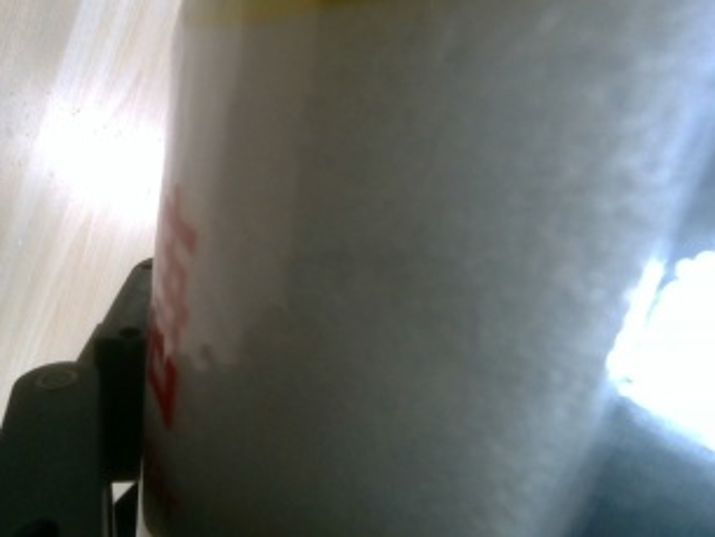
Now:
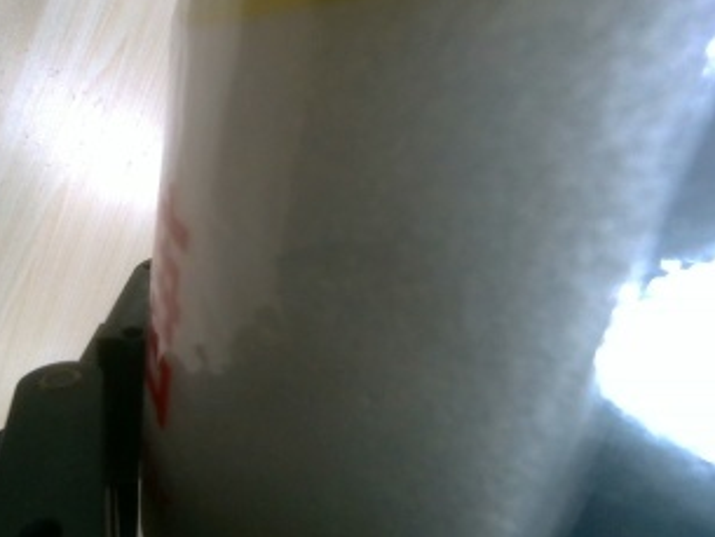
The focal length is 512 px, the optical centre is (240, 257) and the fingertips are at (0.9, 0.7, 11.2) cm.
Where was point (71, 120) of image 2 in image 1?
[93, 155]
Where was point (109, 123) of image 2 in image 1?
[128, 153]
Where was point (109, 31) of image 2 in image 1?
[125, 66]
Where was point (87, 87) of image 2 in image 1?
[107, 122]
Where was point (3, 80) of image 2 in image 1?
[28, 124]
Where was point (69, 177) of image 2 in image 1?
[92, 210]
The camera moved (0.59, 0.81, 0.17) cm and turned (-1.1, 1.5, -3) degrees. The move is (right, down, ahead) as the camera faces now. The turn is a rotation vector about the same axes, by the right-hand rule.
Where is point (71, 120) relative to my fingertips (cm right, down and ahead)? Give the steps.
In image 1: (93, 155)
Lens distortion: small
Without the rotation = (93, 155) rotated by (1.1, -1.5, 3) degrees = (84, 136)
Disparity in y = 136 - 120 = 16 px
Pixels from centre = 136 - 257 = -121 px
Depth = (focal length · move down - pixels from centre · move ahead) / disparity = (512 · 0.81 - (-121) · 0.17) / 16 = (414.72 - (-20.57)) / 16 = 435.29 / 16 = 27.2 cm
Right of the camera = (x - centre x) · depth / focal length = (71 - 240) · 27.2 / 512 = -9.0 cm
Down from the camera = (y - centre y) · depth / focal length = (120 - 257) · 27.2 / 512 = -7.3 cm
Offset = (right, down, depth) - fingertips = (-9.0, -7.3, 27.2) - (0.9, 0.7, 11.2) = (-9.9, -8.0, 16.0) cm
Between the fingers? no
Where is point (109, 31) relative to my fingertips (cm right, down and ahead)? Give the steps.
In image 1: (125, 66)
Lens distortion: small
Without the rotation = (125, 66) rotated by (1.1, -1.5, 3) degrees = (120, 47)
Disparity in y = 47 - 31 = 16 px
Pixels from centre = 47 - 257 = -210 px
Depth = (focal length · move down - pixels from centre · move ahead) / disparity = (512 · 0.81 - (-210) · 0.17) / 16 = (414.72 - (-35.7)) / 16 = 450.42 / 16 = 28.2 cm
Right of the camera ≈ -7.3 cm
Down from the camera ≈ -12.6 cm
Offset = (right, down, depth) - fingertips = (-7.3, -12.6, 28.2) - (0.9, 0.7, 11.2) = (-8.2, -13.3, 17.0) cm
Between the fingers? no
